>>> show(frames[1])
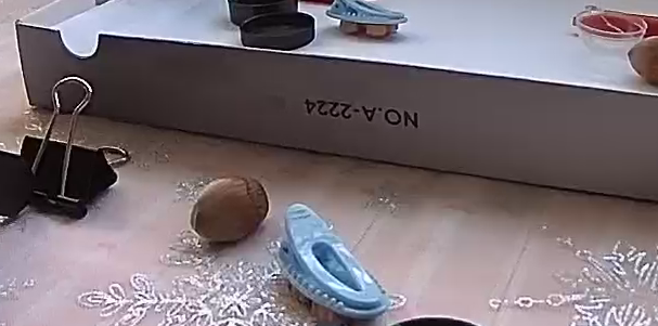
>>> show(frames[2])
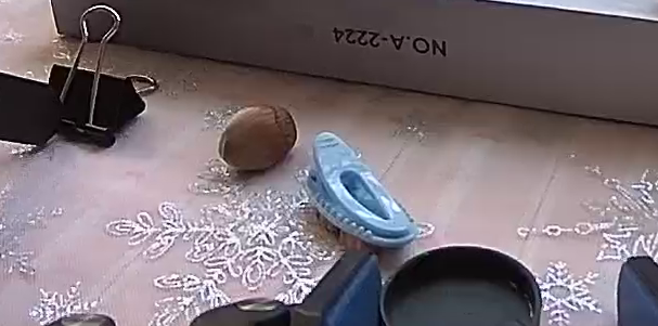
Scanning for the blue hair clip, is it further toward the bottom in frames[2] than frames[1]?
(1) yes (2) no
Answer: 2
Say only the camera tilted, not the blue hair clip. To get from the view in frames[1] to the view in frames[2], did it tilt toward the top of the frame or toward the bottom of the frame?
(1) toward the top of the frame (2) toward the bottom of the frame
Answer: 2
